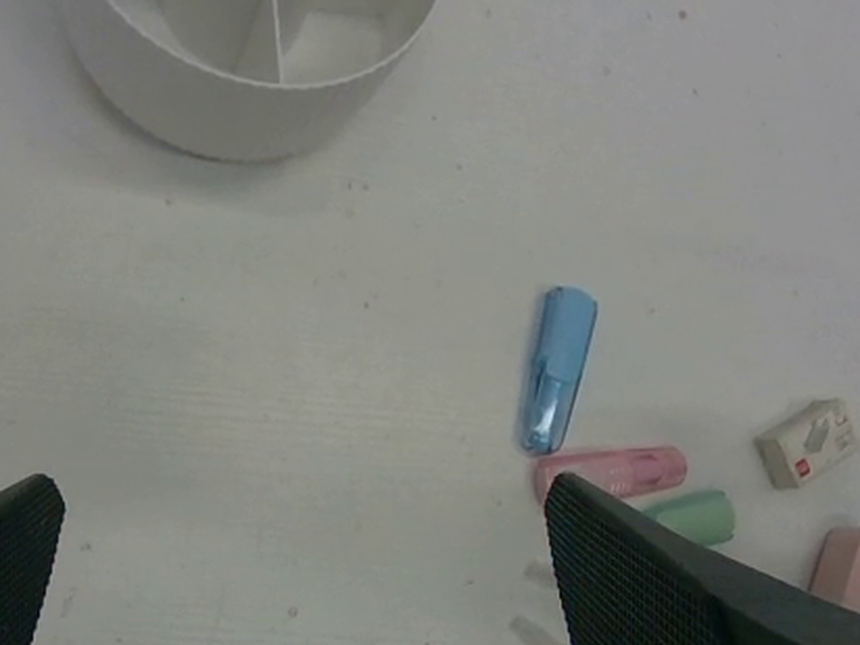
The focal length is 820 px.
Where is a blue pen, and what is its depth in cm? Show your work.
Pixel: (568, 309)
Opposite edges: (538, 454), (574, 288)
Size in pixels = sqrt((574 - 538)^2 + (454 - 288)^2) = 170 px
True size ≈ 8.5 cm
Depth = focal length * true size / size in pixels = 820 * 8.5 / 170 = 41.0 cm
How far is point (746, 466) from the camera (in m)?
0.44
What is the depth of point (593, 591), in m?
0.12
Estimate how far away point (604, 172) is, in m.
0.44
